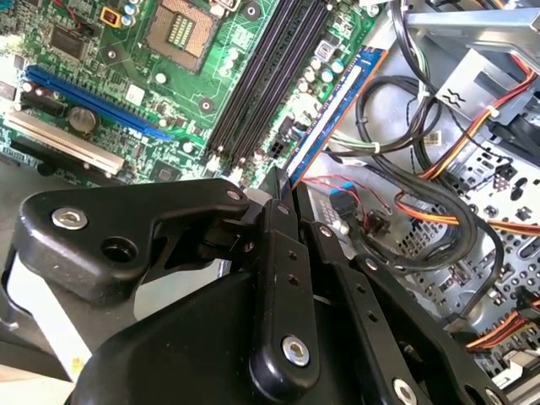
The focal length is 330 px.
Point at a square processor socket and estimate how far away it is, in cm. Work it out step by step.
Pixel: (182, 29)
Endpoints: (153, 17), (208, 47)
Apparent size = √((208 − 153)² + (47 − 17)²) = 63 px
Real size ≈ 4.2 cm
Depth = focal length × real size / apparent size = 330 × 4.2 / 63 = 22.0 cm
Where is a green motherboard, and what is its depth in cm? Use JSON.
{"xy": [122, 92], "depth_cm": 25.7}
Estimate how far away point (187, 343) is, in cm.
6.1
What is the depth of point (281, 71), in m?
0.249
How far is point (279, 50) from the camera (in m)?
0.242
